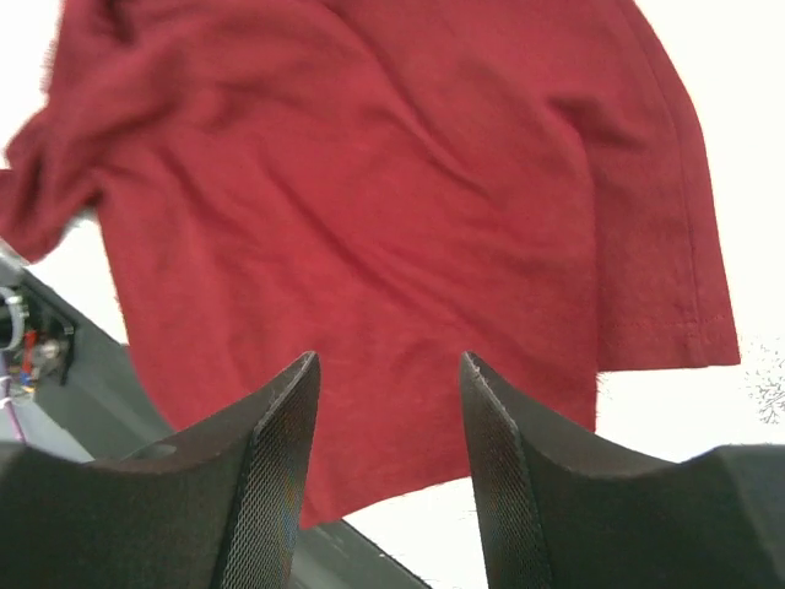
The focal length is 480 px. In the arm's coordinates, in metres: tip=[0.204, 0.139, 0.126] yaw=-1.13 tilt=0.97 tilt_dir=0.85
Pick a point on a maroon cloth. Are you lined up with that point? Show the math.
Maroon cloth: at (385, 187)
Going straight down, the gripper lands at: (502, 334)
Error right in the image ~ -0.068 m
Error up in the image ~ 0.082 m
Image right, in the arm's axes = (cos(yaw), sin(yaw)) = (cos(-1.13), sin(-1.13)) = (0.427, -0.904)
Image up, in the arm's axes = (-sin(yaw), cos(yaw)) = (0.904, 0.427)
Move = error right * image right + error up * image up = -0.068 * (0.427, -0.904) + 0.082 * (0.904, 0.427) = (0.045, 0.096) m
Goal = tip + move = (0.204, 0.139) + (0.045, 0.096) = (0.249, 0.235) m
Distance to move = sqrt(0.045**2 + 0.096**2) = 0.106 m
Lined up (within 0.02 m)? 0.106 >= 0.02, so no
